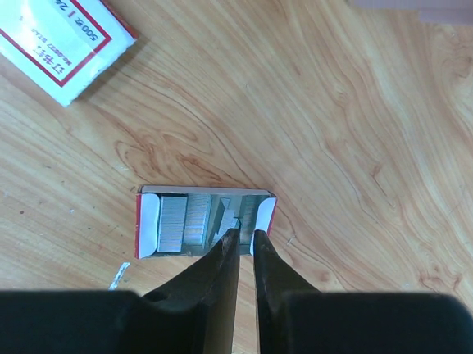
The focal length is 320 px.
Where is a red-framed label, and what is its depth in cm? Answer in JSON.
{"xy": [61, 41], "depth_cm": 11.2}
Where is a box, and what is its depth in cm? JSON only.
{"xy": [181, 220], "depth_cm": 15.4}
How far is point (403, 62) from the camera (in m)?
0.170
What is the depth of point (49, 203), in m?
0.149
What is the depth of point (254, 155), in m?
0.169
